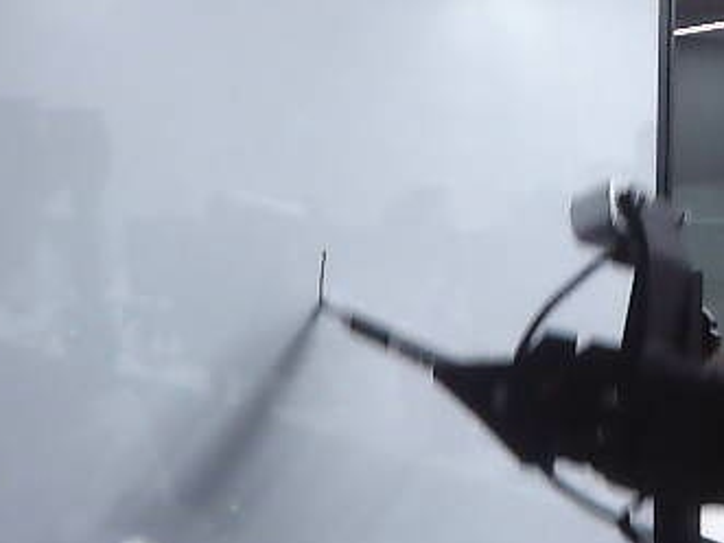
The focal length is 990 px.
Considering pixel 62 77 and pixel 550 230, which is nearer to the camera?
pixel 62 77

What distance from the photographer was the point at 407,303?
0.590m

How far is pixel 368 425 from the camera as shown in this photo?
0.575 metres

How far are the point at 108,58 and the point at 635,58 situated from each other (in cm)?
38.4

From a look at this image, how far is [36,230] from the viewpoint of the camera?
1.494 ft

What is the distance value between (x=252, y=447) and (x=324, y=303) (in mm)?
88

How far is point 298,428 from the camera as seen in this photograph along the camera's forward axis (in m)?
0.547

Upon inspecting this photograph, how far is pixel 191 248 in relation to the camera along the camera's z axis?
503 millimetres

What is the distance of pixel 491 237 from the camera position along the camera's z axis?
62.6cm

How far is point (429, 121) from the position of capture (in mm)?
590

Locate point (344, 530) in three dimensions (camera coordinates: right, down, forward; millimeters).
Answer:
(-10, 149, 569)

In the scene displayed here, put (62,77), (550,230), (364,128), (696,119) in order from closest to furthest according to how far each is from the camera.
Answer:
(62,77), (364,128), (550,230), (696,119)

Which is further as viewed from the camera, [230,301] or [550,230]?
[550,230]

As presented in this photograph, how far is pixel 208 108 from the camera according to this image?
1.654 ft

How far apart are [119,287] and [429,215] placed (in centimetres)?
20.0

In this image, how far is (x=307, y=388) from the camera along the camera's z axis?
549mm

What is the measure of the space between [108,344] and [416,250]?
0.197 meters

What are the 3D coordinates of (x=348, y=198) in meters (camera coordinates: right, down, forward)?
(-0.007, -0.041, 0.560)

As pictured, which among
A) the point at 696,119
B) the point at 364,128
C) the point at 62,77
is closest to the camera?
the point at 62,77

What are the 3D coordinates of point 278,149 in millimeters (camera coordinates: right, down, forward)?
(-44, -65, 530)

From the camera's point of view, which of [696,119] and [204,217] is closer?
[204,217]

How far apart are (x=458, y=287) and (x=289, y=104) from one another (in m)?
0.161

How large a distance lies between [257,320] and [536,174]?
0.224 meters
